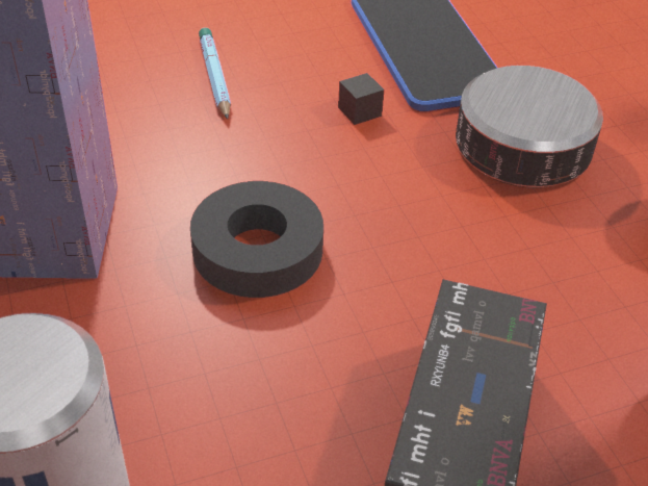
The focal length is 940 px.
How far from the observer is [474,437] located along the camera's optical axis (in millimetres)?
380

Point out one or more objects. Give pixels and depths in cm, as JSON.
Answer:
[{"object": "pencil", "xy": [214, 71], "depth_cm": 62.3}, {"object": "phone", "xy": [422, 45], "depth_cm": 65.4}, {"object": "block", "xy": [361, 98], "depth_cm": 58.8}, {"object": "can", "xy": [528, 126], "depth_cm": 54.8}]

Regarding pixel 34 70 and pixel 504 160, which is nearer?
pixel 34 70

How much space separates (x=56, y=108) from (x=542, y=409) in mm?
264

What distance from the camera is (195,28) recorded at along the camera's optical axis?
2.216 feet

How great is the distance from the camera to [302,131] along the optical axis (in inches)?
23.39

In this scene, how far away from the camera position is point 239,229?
1.718 feet

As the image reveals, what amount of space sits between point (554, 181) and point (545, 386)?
5.79 inches

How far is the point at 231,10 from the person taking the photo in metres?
0.694

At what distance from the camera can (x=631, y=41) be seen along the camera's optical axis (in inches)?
26.86

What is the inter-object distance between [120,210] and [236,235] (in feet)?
0.229

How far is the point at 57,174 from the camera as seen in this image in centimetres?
44.7

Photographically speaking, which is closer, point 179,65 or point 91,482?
point 91,482

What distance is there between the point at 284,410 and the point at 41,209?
15.4 cm

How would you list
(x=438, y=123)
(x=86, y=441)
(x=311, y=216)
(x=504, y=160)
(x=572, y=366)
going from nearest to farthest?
(x=86, y=441)
(x=572, y=366)
(x=311, y=216)
(x=504, y=160)
(x=438, y=123)

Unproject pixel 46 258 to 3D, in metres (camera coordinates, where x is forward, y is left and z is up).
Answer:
(0.487, 0.143, -0.008)

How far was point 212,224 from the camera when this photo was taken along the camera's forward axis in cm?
50.4

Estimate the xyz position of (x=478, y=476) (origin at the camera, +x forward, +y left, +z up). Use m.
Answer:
(0.367, -0.060, -0.091)
